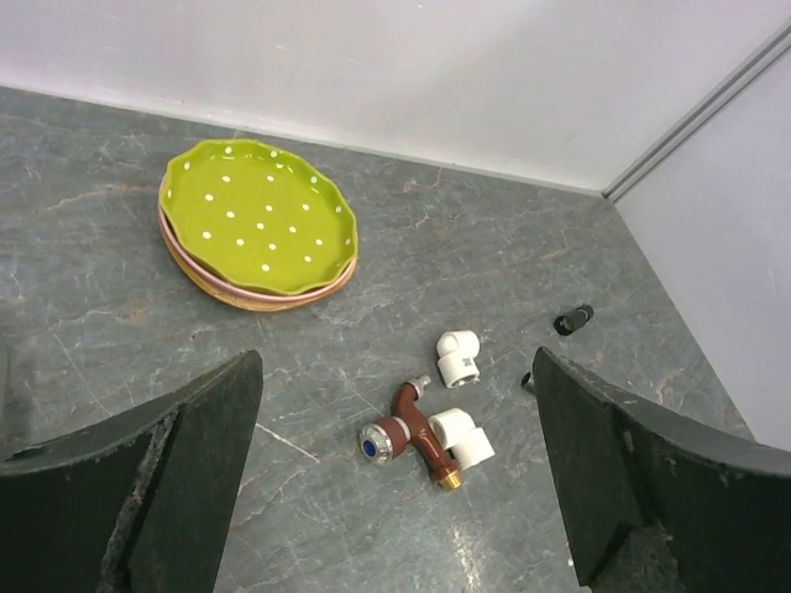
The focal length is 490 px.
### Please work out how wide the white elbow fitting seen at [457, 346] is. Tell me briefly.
Looks like 3.6 centimeters.

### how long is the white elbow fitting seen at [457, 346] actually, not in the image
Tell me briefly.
around 5.8 centimeters

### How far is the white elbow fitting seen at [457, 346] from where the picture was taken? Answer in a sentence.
It's 51.7 centimeters away.

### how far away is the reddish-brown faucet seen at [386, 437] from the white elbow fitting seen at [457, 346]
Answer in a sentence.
It's about 14.2 centimeters.

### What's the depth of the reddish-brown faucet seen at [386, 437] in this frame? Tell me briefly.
41.7 centimeters or so.

